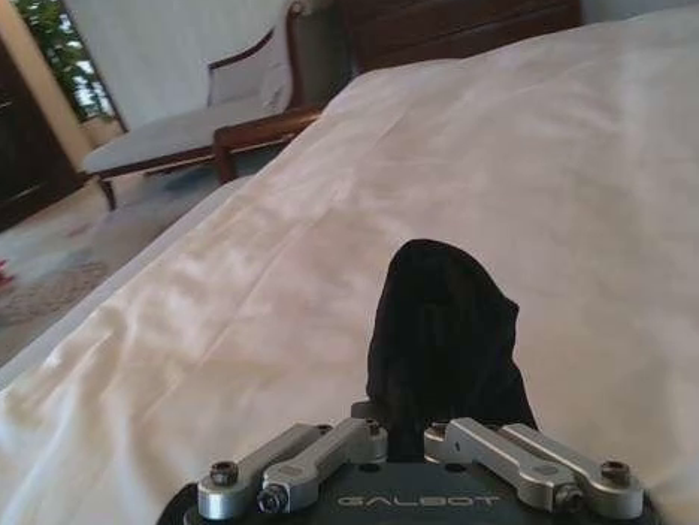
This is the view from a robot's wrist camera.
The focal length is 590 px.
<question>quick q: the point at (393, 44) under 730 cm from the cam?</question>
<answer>Yes.</answer>
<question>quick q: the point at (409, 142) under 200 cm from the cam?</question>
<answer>Yes.</answer>
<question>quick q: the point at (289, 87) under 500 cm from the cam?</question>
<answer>Yes.</answer>
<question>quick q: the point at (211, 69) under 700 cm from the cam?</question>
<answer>Yes.</answer>
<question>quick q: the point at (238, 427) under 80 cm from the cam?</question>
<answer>Yes.</answer>
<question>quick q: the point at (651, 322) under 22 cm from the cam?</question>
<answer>No.</answer>
